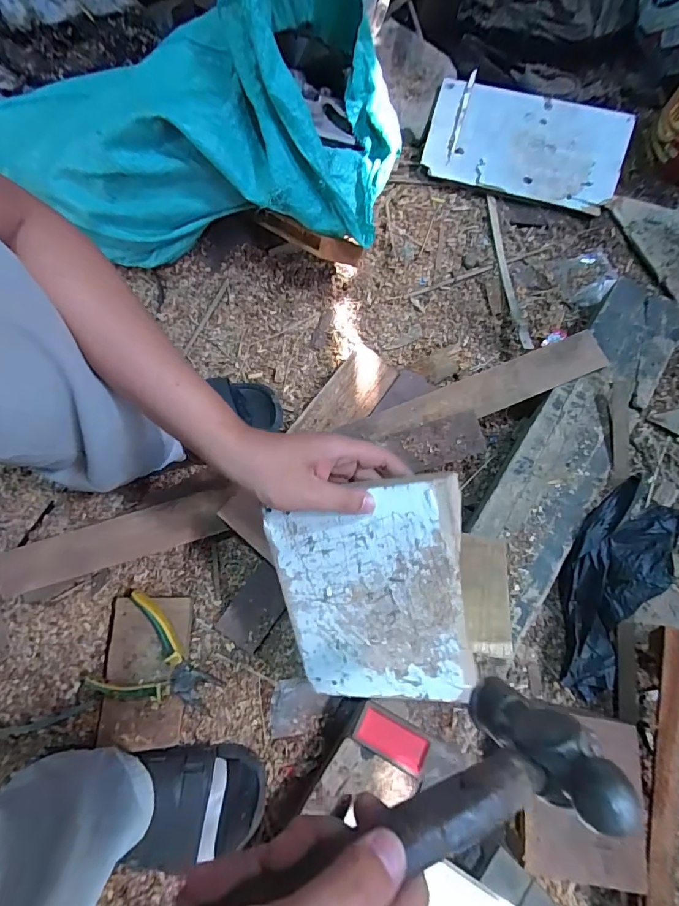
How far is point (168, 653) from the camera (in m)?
0.52
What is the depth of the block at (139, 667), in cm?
53.9
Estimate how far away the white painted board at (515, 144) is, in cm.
76.6
